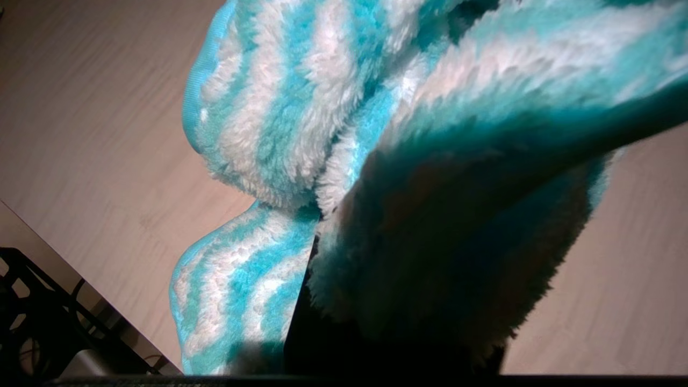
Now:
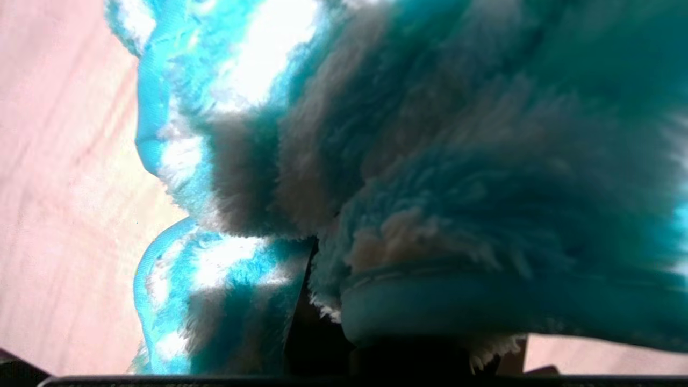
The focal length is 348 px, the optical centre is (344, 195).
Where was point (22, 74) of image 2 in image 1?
[213, 216]
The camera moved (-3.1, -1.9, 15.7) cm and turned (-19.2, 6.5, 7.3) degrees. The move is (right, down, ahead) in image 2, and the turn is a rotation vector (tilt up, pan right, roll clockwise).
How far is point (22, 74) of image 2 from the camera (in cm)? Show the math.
Match in image 1: (213, 216)
Lens distortion: small
Corrected for the turn = (213, 216) rotated by (19.2, -6.5, -7.3) degrees = (157, 116)
Shift in x = 157 - 22 = 135 px
Pixels from centre = 157 - 344 = -187 px
Depth = (focal length * move right - pixels from centre * move ahead) / shift = (348 * (-3.1) - (-187) * 15.7) / 135 = (-1078.8 - (-2935.9)) / 135 = 1857.1 / 135 = 13.8 cm
